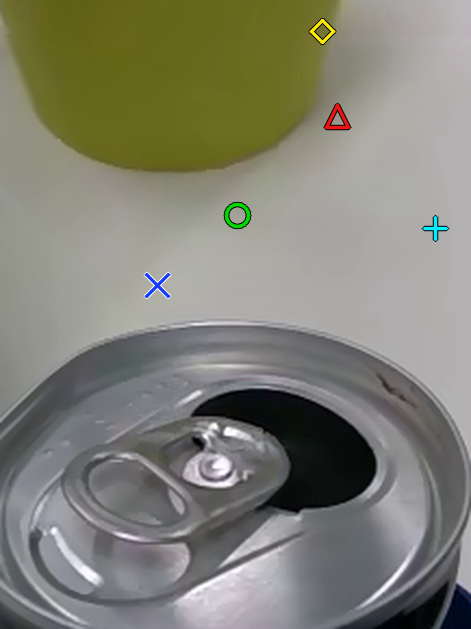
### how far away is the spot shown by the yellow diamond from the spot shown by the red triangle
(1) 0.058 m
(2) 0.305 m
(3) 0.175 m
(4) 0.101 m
1

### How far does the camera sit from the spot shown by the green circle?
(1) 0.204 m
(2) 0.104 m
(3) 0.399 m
3

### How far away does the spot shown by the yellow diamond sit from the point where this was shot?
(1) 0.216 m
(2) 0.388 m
2

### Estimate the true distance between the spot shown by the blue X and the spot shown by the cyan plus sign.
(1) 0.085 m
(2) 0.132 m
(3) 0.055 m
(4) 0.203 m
2

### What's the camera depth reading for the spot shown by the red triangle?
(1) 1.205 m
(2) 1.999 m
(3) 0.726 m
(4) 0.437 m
4

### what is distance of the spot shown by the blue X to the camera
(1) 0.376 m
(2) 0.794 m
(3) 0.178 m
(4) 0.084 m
1

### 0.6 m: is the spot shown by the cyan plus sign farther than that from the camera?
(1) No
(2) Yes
1

